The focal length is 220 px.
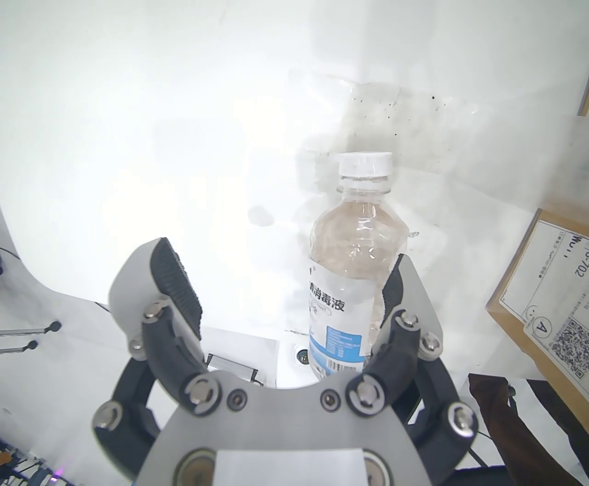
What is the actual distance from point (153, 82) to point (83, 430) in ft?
9.999

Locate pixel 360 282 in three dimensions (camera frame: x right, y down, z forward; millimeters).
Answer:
(42, 21, 123)

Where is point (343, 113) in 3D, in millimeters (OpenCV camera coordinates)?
(38, -87, 144)

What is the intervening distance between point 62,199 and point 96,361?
1778 mm

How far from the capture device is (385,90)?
135 millimetres

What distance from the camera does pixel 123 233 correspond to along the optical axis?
20.8 centimetres

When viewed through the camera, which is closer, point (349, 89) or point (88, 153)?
point (349, 89)

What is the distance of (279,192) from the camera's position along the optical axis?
17.2 centimetres

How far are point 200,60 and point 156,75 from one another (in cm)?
3.6

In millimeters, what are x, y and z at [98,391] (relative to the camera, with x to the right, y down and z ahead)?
(-1416, 1110, 1532)

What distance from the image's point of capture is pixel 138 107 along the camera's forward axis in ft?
0.520

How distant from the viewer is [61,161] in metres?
0.185

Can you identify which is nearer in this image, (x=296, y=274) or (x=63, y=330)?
(x=296, y=274)

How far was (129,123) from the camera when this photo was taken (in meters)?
0.164

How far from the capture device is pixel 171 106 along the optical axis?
0.510ft

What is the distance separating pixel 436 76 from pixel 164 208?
8.78 inches

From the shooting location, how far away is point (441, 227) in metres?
0.166

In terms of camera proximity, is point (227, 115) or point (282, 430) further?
point (227, 115)

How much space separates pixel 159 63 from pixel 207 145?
62mm

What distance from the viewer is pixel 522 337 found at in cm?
15.9

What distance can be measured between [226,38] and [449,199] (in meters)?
0.189

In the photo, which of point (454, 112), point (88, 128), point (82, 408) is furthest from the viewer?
point (82, 408)

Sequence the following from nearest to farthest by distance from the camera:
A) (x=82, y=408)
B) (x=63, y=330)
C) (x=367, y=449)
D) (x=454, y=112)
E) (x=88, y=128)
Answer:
(x=367, y=449), (x=454, y=112), (x=88, y=128), (x=63, y=330), (x=82, y=408)
